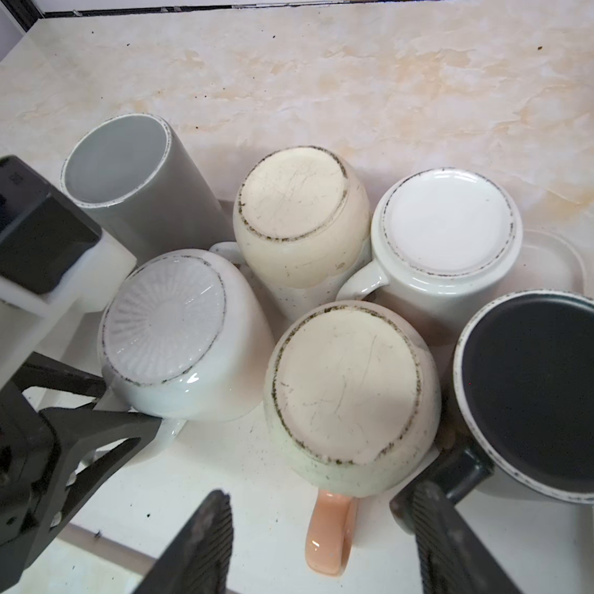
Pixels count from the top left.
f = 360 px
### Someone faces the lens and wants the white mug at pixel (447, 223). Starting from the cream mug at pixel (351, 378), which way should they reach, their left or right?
left

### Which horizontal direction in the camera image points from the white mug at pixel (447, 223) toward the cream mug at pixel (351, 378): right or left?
left

